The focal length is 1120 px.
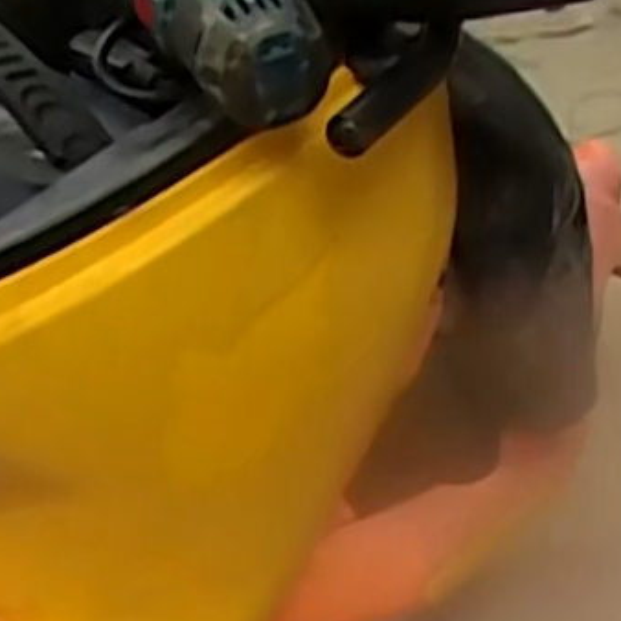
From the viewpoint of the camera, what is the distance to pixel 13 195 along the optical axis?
0.504m

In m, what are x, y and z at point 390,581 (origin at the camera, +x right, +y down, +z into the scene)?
(0.058, 0.195, 0.798)

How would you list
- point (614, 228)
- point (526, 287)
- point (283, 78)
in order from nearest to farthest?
1. point (283, 78)
2. point (526, 287)
3. point (614, 228)

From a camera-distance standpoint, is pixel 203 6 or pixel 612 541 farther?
pixel 612 541

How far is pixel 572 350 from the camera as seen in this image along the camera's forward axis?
0.767 meters

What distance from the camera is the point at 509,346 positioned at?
29.01 inches

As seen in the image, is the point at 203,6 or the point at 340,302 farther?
the point at 340,302

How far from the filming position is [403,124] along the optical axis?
479mm

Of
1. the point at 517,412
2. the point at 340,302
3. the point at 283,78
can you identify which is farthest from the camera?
the point at 517,412

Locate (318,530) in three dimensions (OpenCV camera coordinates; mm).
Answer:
(5, 141, 715)

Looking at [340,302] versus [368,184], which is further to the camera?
[340,302]

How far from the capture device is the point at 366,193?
1.630 ft

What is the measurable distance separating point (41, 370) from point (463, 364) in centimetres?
35.3

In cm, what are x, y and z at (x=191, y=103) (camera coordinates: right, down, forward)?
(-5.0, -8.7, 48.3)

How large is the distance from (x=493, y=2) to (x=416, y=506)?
0.381m

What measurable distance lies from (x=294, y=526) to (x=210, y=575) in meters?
0.080

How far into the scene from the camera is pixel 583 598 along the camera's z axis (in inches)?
44.59

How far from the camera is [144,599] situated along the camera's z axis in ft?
1.900

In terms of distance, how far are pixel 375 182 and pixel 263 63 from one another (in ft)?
0.328

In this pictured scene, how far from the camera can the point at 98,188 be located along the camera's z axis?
1.447 ft

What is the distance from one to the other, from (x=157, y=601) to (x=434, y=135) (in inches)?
11.06

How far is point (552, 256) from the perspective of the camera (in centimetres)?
68.0

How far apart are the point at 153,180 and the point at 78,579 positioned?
211 millimetres
